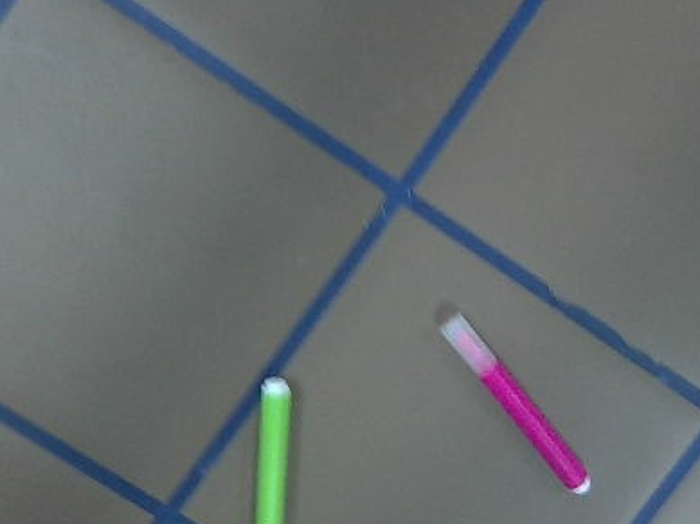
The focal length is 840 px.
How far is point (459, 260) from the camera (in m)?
0.49
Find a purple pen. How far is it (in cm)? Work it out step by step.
Pixel: (457, 332)
Opposite edges: (448, 318), (587, 491)
Size in the image = √((587 - 448)² + (491 - 318)²) = 222 px
True size ≈ 13.6 cm
Distance from the camera = focal length · true size / size in the image = 840 · 13.6 / 222 = 51.5 cm
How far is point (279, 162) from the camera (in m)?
0.48
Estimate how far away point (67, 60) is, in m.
0.46
